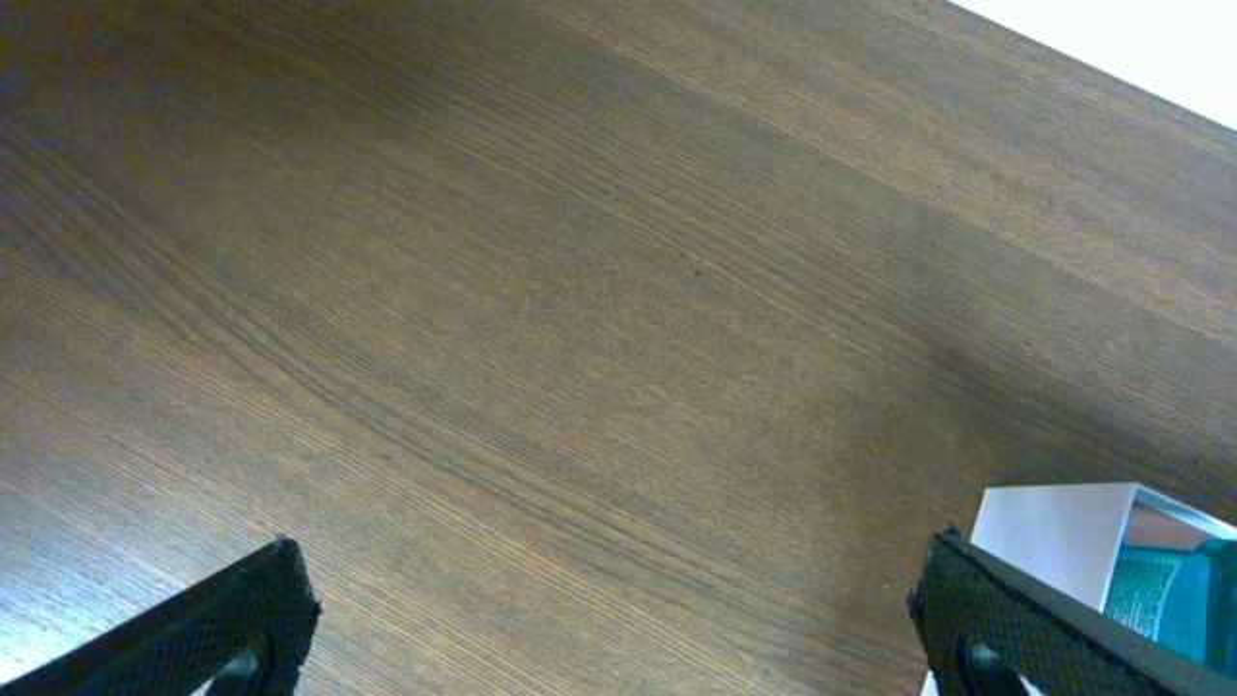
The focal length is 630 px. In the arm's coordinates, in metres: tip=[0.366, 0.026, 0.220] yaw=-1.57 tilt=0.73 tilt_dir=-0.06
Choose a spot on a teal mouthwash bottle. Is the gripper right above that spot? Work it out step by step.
Teal mouthwash bottle: pixel (1174, 586)
Spot straight below the gripper: (593, 538)
Offset right in the image ~ 0.206 m
Offset up in the image ~ -0.013 m
Image right, in the arm's axes = (cos(yaw), sin(yaw)) = (cos(-1.57), sin(-1.57)) = (0.001, -1.000)
Image up, in the arm's axes = (-sin(yaw), cos(yaw)) = (1.000, 0.001)
Move = offset right * image right + offset up * image up = 0.206 * (0.001, -1.000) + (-0.013) * (1.000, 0.001) = (-0.013, -0.206) m
Goal = tip + move = (0.366, 0.026) + (-0.013, -0.206) = (0.353, -0.180) m
Length of the move = sqrt((-0.013)**2 + (-0.206)**2) = 0.206 m
Lined up (within 0.02 m)? 0.206 >= 0.02, so no
